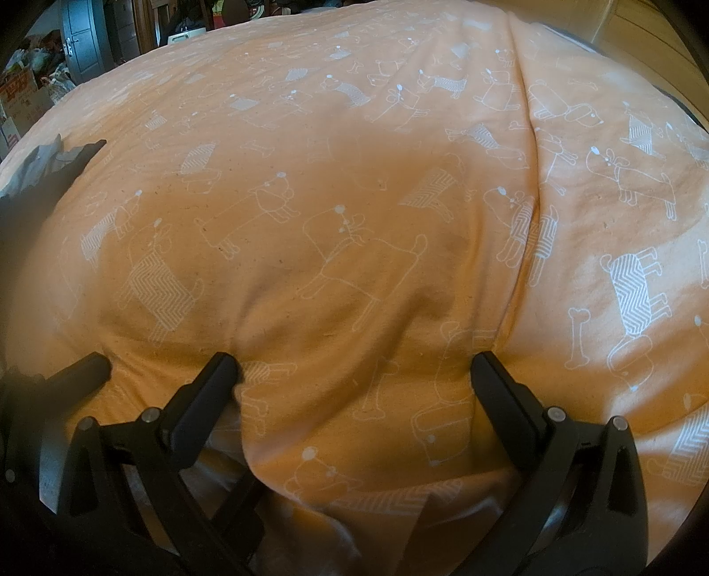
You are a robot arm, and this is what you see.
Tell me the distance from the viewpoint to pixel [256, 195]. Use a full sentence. Pixel [256, 195] sits 0.131 m from the camera.
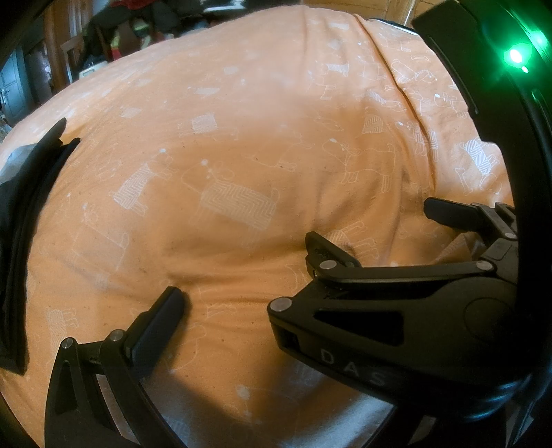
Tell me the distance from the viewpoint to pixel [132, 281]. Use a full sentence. Pixel [132, 281] sits 0.109 m from the camera.
